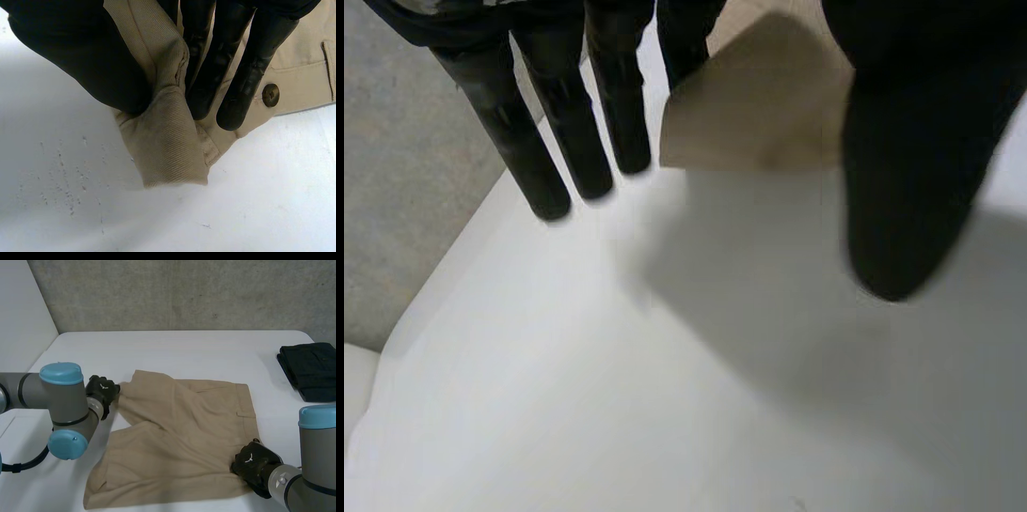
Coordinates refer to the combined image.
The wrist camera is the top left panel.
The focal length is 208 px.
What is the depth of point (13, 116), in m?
0.10
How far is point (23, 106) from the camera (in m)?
0.10
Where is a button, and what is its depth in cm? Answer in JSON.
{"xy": [270, 94], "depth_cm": 18.4}
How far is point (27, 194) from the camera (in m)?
0.10
